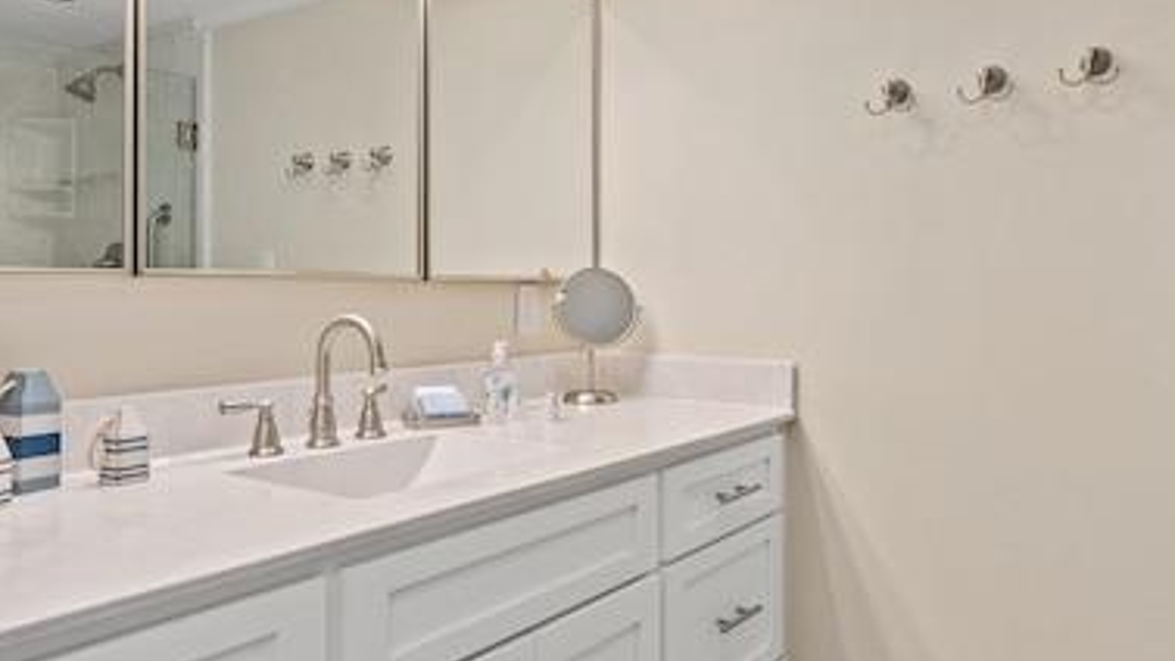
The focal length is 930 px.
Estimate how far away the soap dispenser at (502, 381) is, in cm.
195.7
